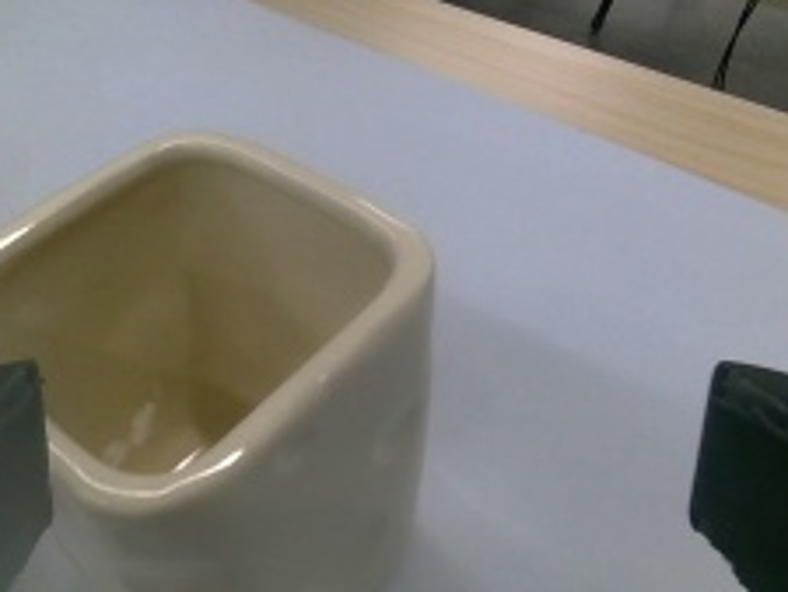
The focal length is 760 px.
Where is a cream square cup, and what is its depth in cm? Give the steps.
Position in the image: (204, 285)
Edge pixels: (92, 176), (377, 588)
Apparent size = sqrt((377 - 92)^2 + (588 - 176)^2) = 501 px
Physical size ≈ 12.2 cm
Depth = focal length * physical size / apparent size = 760 * 12.2 / 501 = 18.5 cm
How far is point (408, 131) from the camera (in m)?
0.351
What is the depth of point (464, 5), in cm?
177.8
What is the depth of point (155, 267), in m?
0.192
